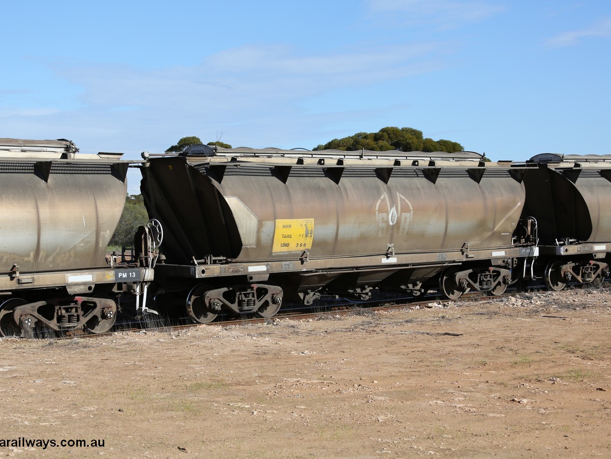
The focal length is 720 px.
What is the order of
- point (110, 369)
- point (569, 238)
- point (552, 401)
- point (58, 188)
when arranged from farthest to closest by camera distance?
point (569, 238)
point (58, 188)
point (110, 369)
point (552, 401)

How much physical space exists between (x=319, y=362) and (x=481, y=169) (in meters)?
9.55

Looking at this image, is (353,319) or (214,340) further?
(353,319)

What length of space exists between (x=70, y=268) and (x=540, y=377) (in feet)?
25.6

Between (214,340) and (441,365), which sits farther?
(214,340)

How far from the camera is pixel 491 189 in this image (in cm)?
1839

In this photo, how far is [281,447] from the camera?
6552mm

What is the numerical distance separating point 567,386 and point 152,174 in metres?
9.11

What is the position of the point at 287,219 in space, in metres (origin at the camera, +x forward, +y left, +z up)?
(14.55, 0.36, 0.21)

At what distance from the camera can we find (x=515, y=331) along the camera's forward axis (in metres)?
13.2

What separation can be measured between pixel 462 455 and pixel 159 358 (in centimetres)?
549

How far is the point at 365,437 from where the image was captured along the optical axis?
6890 mm

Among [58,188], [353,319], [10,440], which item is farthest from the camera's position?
[353,319]

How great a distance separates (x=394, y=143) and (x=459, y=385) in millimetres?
39832

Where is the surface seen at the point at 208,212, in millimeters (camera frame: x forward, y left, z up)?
(14202, 1903, 328)

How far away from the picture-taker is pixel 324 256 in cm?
1539

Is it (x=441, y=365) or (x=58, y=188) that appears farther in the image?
(x=58, y=188)

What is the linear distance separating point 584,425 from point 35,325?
9.23m

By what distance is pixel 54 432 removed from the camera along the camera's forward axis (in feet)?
22.2

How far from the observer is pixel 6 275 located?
11.7 metres

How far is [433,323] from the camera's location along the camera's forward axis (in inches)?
571

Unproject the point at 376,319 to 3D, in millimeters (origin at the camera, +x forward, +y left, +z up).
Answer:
(15139, -1481, -1886)

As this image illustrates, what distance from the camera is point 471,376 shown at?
949 centimetres
